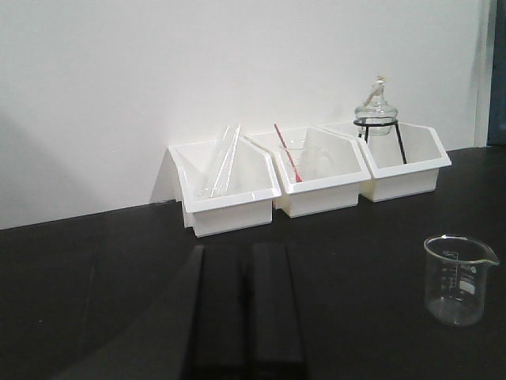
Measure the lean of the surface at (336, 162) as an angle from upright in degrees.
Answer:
9
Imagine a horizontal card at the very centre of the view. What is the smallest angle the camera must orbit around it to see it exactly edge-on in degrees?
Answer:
19
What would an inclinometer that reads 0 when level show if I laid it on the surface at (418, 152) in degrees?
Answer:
81
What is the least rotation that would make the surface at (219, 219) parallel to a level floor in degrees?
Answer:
82
